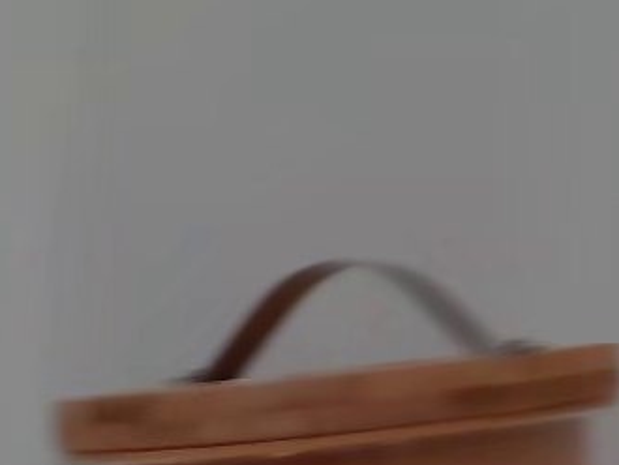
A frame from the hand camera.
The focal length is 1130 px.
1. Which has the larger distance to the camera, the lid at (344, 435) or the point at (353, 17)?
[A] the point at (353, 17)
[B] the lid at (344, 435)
[A]
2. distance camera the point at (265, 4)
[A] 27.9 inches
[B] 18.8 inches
[B]
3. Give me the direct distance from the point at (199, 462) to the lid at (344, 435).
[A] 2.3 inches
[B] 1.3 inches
[B]
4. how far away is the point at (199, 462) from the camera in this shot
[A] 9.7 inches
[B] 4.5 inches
[A]
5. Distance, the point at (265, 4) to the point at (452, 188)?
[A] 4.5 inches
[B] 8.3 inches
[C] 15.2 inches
[A]
